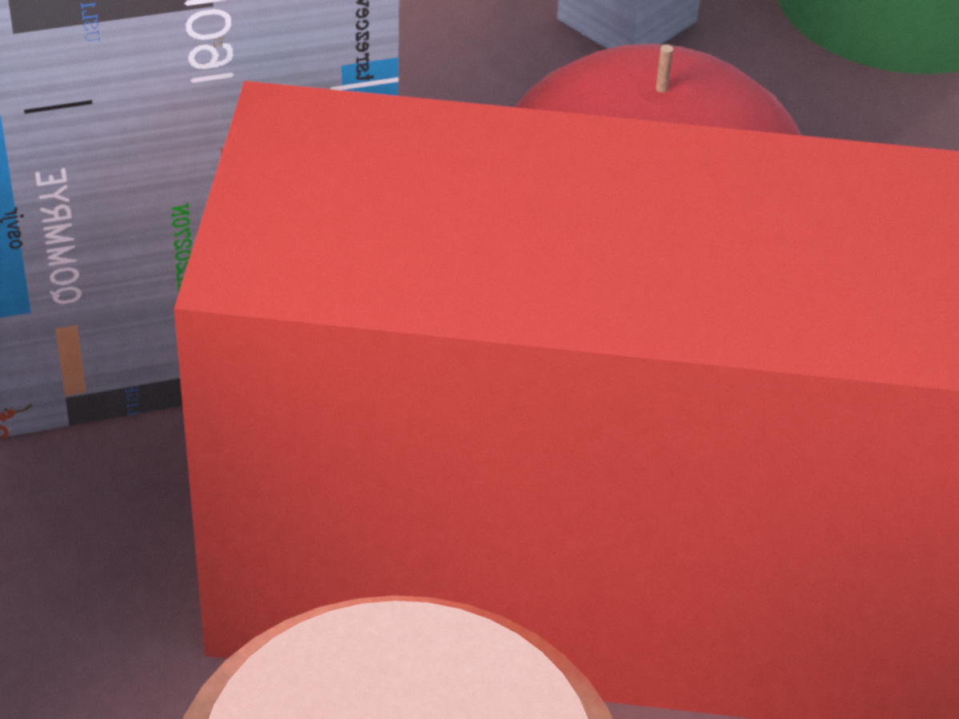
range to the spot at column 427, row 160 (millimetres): 386
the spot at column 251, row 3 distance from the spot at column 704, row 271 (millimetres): 99
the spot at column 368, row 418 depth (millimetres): 371
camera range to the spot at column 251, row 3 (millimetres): 401
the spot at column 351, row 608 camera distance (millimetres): 264
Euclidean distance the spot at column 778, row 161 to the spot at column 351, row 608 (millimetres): 157
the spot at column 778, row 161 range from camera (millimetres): 389
